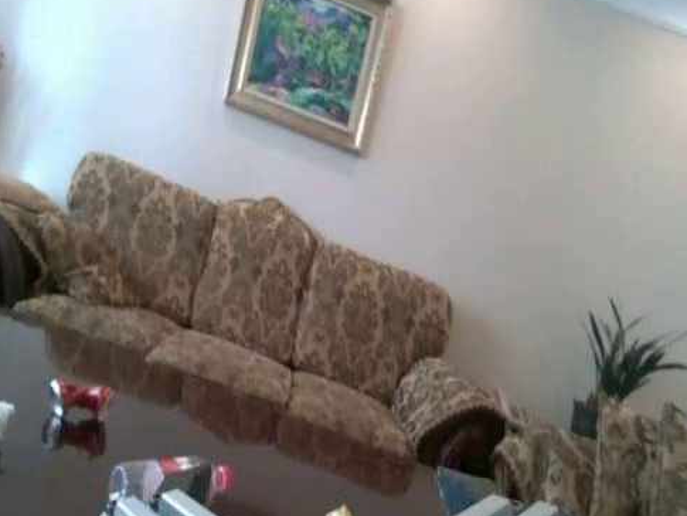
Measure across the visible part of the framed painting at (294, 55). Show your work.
True size ≈ 78.9 cm
Edge pixels: (239, 44), (379, 72)
Size in the image = √((379 - 239)² + (72 - 44)²) = 143 px
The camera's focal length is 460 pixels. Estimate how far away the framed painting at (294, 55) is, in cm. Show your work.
Depth = focal length · true size / size in the image = 460 · 78.9 / 143 = 253.8 cm
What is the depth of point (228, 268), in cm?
235.8
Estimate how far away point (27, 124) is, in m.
2.628
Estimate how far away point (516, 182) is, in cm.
260.1
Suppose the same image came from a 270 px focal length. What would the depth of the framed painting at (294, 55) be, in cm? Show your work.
Depth = focal length · true size / size in the image = 270 · 78.9 / 143 = 149.0 cm
